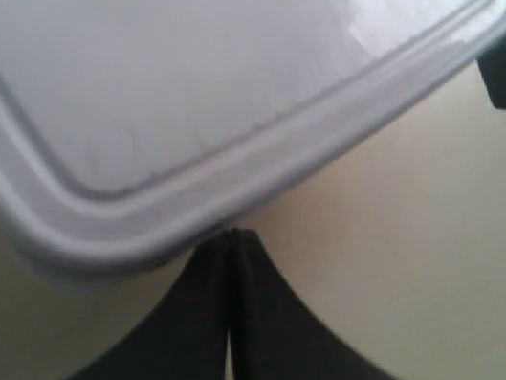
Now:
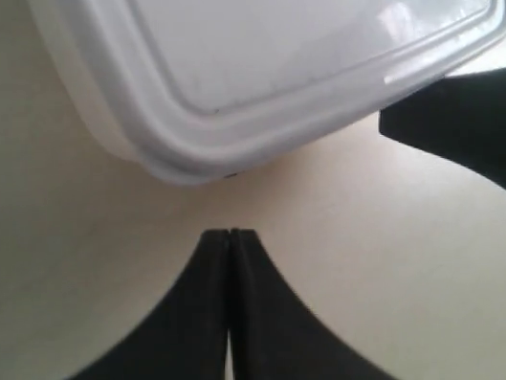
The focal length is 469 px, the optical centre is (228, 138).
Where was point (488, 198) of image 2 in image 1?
out of view
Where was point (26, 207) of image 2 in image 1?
out of view
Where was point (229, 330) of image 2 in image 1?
on the gripper
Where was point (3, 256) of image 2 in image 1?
out of view
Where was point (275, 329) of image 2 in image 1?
on the gripper
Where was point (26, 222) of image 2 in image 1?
out of view
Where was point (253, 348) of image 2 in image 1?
on the gripper
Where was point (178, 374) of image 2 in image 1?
on the gripper
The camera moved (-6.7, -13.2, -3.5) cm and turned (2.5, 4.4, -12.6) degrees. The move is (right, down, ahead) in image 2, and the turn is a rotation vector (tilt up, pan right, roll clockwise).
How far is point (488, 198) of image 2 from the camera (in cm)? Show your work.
Match in image 1: out of view, so can't triangulate
Estimated depth ≈ 28.5 cm
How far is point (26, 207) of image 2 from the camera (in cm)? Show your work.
Match in image 1: out of view, so can't triangulate
Estimated depth ≈ 15.9 cm
